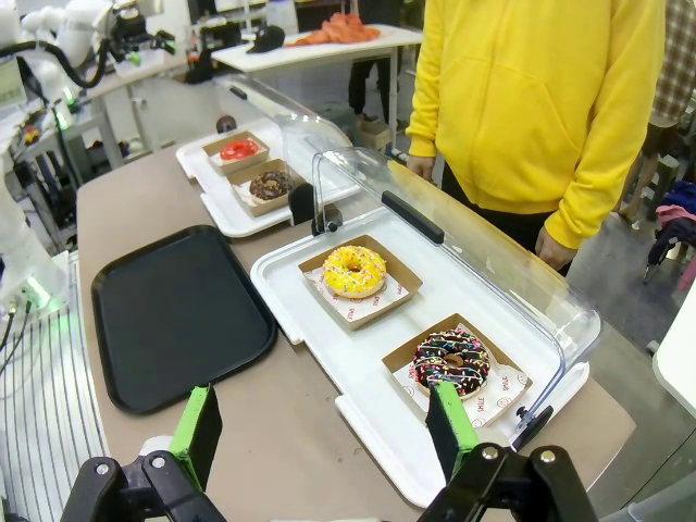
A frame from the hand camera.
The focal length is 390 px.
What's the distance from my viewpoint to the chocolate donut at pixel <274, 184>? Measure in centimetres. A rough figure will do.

77 centimetres

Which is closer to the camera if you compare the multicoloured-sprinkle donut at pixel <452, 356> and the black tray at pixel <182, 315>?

the multicoloured-sprinkle donut

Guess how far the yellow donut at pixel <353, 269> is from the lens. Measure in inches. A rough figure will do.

23 inches

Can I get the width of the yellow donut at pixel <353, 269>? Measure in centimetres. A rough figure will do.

9 centimetres

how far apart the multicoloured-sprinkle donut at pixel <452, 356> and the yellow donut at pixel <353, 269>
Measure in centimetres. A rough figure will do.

20 centimetres

